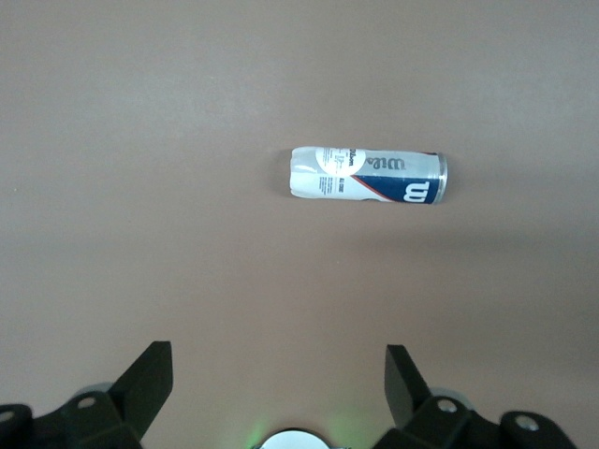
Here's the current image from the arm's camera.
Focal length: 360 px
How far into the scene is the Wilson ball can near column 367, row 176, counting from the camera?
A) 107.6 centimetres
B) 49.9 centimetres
B
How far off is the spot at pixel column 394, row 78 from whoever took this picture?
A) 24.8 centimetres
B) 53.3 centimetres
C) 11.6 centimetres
B
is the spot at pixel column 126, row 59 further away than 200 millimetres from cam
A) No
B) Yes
B
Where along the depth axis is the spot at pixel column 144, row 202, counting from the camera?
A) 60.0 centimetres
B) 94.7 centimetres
A
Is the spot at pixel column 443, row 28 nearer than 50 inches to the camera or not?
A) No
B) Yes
B
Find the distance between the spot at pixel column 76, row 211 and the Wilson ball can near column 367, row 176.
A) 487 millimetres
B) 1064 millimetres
A
